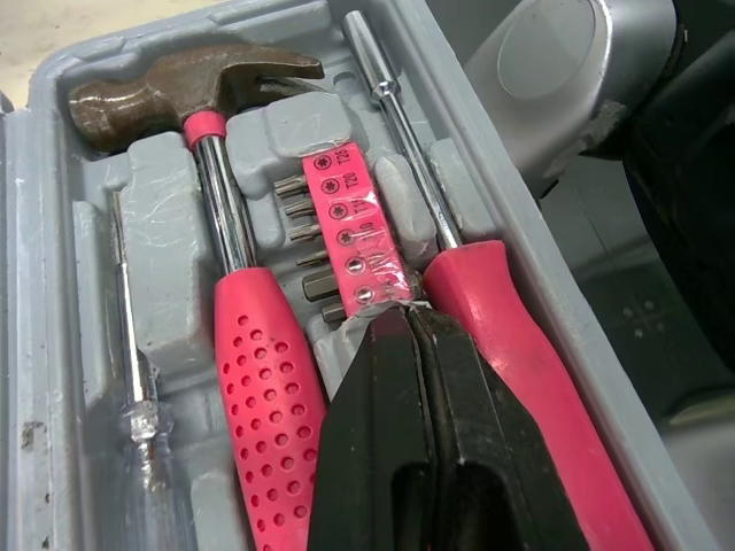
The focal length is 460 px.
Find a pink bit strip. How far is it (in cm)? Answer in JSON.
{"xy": [341, 218], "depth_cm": 11.1}
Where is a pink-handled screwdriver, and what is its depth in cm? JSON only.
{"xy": [507, 355], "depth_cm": 9.1}
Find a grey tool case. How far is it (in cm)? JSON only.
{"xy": [29, 343], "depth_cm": 9.9}
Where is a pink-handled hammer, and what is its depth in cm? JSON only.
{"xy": [234, 246], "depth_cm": 11.2}
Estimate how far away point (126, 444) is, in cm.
9.8
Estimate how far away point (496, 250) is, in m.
0.102
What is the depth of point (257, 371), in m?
0.096
